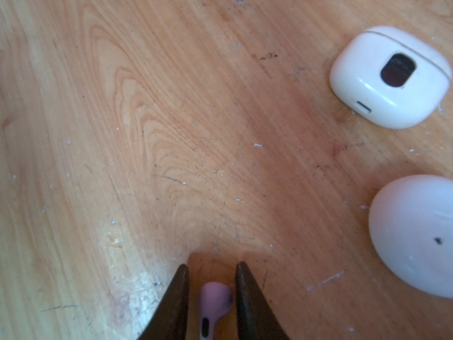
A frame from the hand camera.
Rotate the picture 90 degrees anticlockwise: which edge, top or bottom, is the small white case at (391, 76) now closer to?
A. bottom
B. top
B. top
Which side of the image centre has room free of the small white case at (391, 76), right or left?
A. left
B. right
A. left
